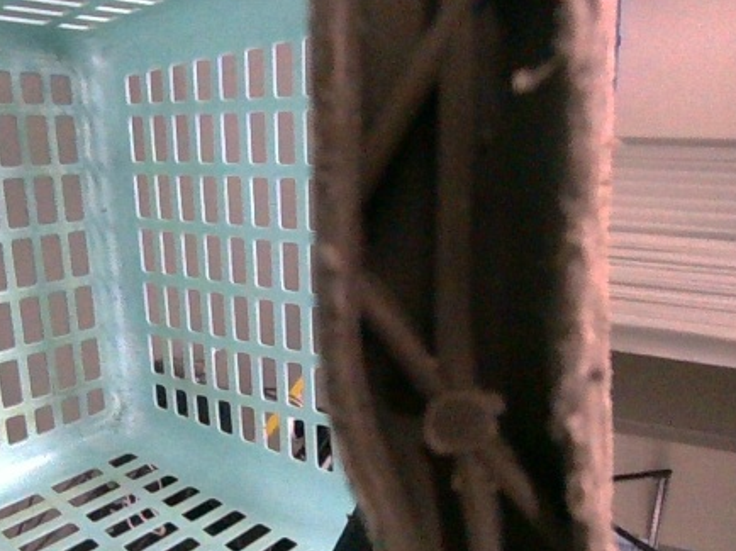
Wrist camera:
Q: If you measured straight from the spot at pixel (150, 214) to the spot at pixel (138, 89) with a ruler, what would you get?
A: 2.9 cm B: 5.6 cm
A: B
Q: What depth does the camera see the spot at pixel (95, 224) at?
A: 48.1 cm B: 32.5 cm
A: B
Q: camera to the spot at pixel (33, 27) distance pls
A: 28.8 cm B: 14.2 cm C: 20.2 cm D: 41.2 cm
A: A
